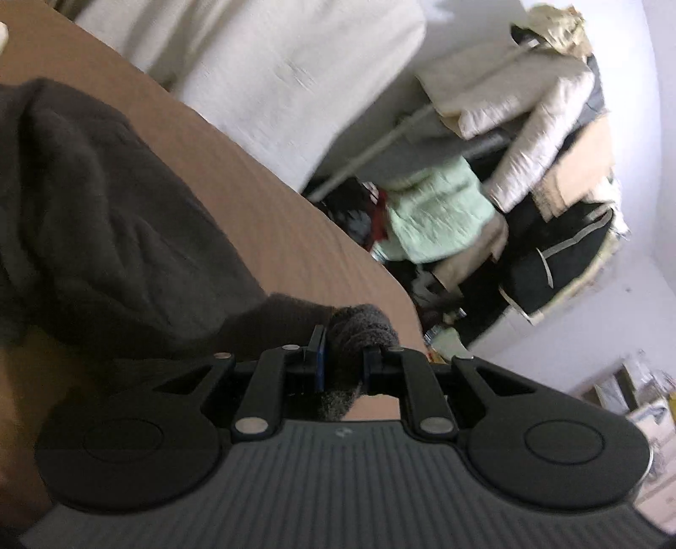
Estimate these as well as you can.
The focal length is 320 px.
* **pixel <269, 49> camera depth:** 61.6cm
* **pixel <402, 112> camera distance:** 106.4cm
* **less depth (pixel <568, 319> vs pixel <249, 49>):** pixel <249, 49>
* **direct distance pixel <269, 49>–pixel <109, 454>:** 81.7cm
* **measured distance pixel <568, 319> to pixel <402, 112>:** 241.9cm
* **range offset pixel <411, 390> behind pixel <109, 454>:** 3.4cm
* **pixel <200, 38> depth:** 53.7cm
